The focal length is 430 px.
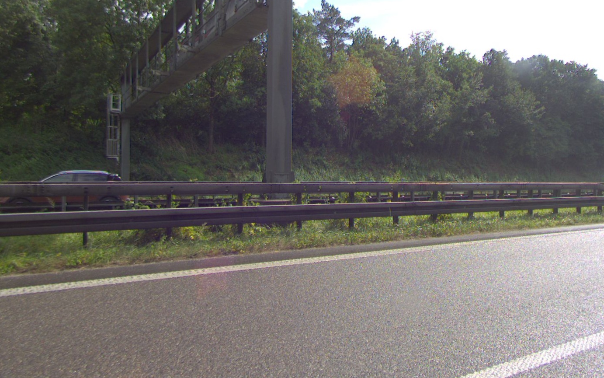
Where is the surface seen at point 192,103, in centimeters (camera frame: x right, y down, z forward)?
(-967, -722, 3778)

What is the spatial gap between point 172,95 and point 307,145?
13.5 metres

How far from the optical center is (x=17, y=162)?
27.9 metres

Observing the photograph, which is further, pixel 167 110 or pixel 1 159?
pixel 167 110

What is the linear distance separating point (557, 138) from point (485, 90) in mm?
12959

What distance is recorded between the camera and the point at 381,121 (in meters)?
45.3

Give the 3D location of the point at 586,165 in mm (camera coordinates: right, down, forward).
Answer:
(42842, -3472, 64722)

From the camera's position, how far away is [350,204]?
363 inches

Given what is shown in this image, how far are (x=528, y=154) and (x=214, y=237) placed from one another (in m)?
58.6

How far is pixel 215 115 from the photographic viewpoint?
129 feet

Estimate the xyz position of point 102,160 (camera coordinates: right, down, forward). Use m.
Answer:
(-13.61, -1.88, 29.21)

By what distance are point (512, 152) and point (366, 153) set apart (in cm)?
2363

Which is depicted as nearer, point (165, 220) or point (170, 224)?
point (165, 220)

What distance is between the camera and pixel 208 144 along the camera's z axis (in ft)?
121

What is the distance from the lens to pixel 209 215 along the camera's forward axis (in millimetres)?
7616

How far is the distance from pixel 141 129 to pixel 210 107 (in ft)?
19.2

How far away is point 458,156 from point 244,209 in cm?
4888

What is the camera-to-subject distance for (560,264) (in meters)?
6.66

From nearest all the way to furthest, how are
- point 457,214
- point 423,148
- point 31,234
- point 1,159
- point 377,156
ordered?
1. point 31,234
2. point 457,214
3. point 1,159
4. point 377,156
5. point 423,148

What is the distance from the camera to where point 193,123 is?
44554mm

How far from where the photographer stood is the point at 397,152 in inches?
1885

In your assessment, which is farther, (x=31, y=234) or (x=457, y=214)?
(x=457, y=214)

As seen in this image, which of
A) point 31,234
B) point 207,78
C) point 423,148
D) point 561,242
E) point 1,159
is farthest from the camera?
point 423,148
